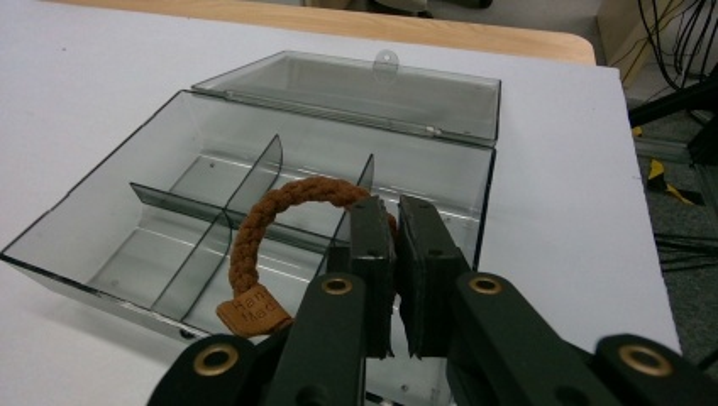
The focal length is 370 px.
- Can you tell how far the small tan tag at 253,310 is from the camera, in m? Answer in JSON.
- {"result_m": 0.081}
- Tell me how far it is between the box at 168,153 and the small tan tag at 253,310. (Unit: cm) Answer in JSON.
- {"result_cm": 17.2}
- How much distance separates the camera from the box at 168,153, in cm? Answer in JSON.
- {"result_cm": 21.8}
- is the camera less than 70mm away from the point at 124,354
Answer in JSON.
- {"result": false}
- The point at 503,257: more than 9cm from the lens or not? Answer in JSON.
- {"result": true}
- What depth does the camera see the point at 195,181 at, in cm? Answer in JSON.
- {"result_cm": 22.9}
